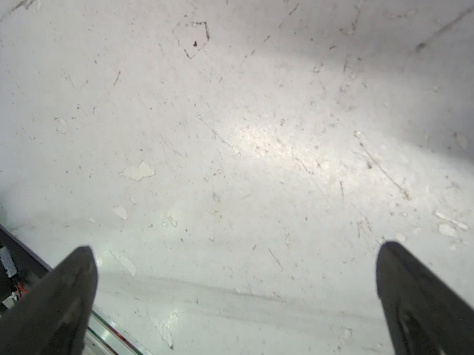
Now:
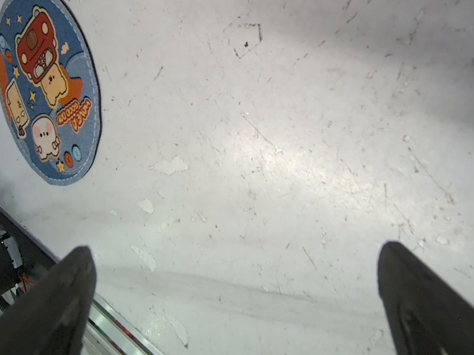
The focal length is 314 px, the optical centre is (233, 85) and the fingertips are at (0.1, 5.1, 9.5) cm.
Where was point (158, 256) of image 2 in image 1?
[137, 261]
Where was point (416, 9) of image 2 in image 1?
out of view
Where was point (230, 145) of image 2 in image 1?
[190, 148]
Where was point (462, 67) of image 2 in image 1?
[406, 56]
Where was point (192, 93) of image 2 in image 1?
[150, 97]
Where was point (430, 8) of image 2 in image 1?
out of view
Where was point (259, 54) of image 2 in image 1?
[208, 53]
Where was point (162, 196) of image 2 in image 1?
[134, 202]
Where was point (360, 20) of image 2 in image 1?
[302, 11]
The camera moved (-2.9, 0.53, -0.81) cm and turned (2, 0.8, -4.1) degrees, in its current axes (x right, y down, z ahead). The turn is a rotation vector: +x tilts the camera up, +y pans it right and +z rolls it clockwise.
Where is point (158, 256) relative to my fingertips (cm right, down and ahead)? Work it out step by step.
Match in image 1: (137, 261)
Lens distortion: small
Corrected for the turn = (137, 261) rotated by (-2, -0.8, 4.1) degrees = (117, 269)
Parallax in x = 117 - 158 = -41 px
Pixels from centre = 117 - 233 = -116 px
Depth = (focal length * move right - pixels from centre * move ahead) / parallax = (314 * (-2.9) - (-116) * (-0.81)) / (-41) = (-910.6 - 93.96) / (-41) = -1004.56 / (-41) = 24.5 cm
Right of the camera ≈ -5.9 cm
Down from the camera ≈ 12.5 cm
From the fingertips = (right, down, depth) - fingertips = (-5.9, 12.5, 24.5) - (0.1, 5.1, 9.5) = (-6.0, 7.4, 15.0) cm
Is that point where the fingertips would close? no
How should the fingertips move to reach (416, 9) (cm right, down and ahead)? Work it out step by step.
Match in image 1: out of view, so can't triangulate
Depth ≈ 13.3 cm
Right of the camera ≈ 7.8 cm
Down from the camera ≈ -3.0 cm
From the fingertips = (right, down, depth) - fingertips = (7.8, -3.0, 13.3) - (0.1, 5.1, 9.5) = (7.7, -8.1, 3.8) cm
Is that point where the fingertips would close? no
